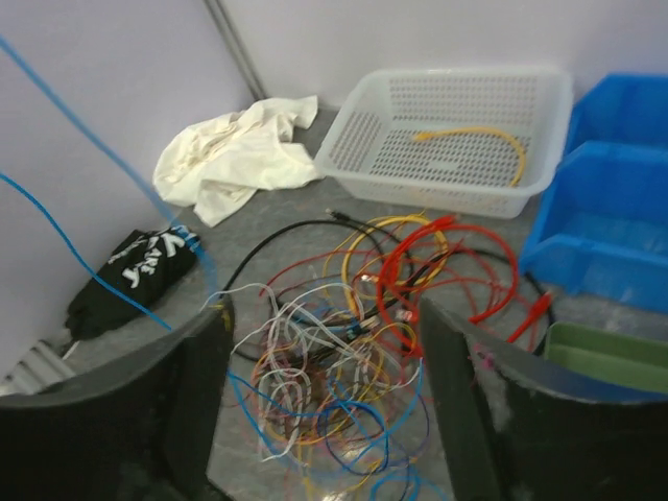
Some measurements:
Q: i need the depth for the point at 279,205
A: Its depth is about 78.0 cm.
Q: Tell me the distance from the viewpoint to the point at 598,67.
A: I'd estimate 58.5 cm.
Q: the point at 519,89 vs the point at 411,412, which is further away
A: The point at 519,89 is the more distant one.
